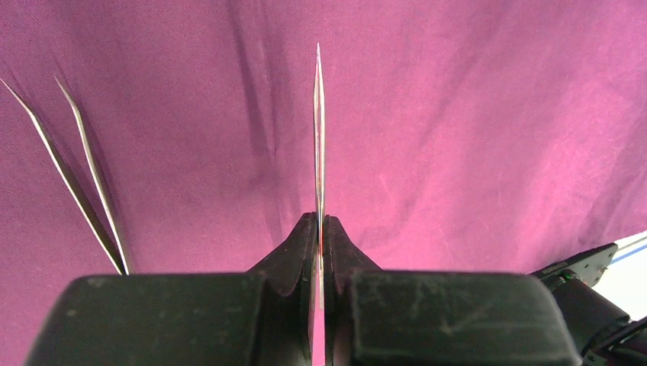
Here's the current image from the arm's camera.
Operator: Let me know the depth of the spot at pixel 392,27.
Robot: I'd say 14.9cm.
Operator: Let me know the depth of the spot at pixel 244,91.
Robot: I'd say 13.7cm.
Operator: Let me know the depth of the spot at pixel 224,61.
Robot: I'd say 12.9cm.
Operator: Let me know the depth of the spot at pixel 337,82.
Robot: I'd say 15.2cm.
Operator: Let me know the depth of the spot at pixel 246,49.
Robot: I'd say 13.0cm.
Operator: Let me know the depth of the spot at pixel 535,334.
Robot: I'd say 3.1cm.
